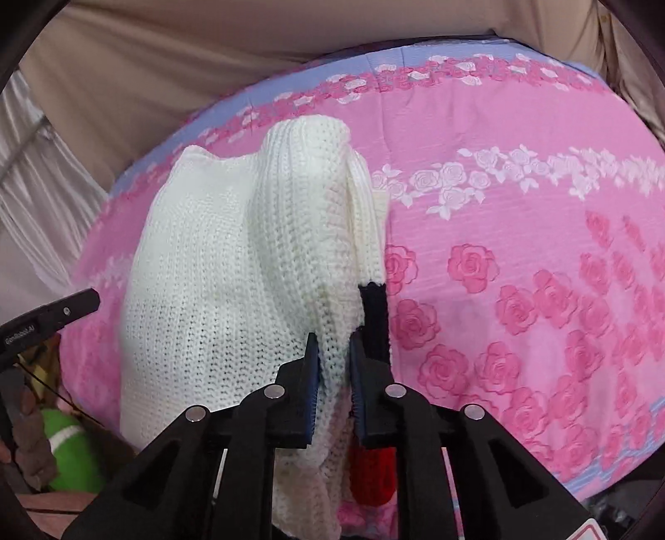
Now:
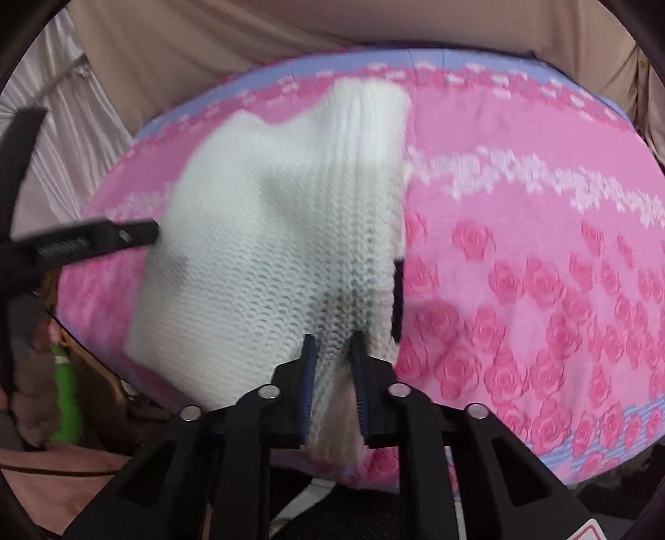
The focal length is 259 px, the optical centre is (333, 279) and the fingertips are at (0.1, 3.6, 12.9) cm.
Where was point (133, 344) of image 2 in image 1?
[125, 425]
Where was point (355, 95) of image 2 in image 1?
[287, 130]
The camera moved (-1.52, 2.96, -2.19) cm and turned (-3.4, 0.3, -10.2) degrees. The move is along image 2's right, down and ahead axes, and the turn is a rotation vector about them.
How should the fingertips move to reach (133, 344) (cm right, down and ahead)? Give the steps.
In image 1: (125, 425)
Lens distortion: too large to triangulate
Depth ≈ 15.8 cm
Right of the camera ≈ -16.3 cm
Down from the camera ≈ 5.3 cm
Offset = (right, down, depth) − fingertips = (-16.3, 5.3, 15.8) − (0.1, 3.6, 12.9) = (-16.4, 1.7, 2.9) cm
Would closing now pinch that exact spot? no
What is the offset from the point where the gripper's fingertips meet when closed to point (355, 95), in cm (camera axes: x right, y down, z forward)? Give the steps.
In image 1: (287, 130)
Lens distortion: too large to triangulate
Depth ≈ 14.5 cm
Right of the camera ≈ 1.5 cm
Down from the camera ≈ -12.8 cm
Offset = (right, down, depth) − fingertips = (1.5, -12.8, 14.5) − (0.1, 3.6, 12.9) = (1.4, -16.4, 1.6) cm
Would closing now pinch that exact spot? no
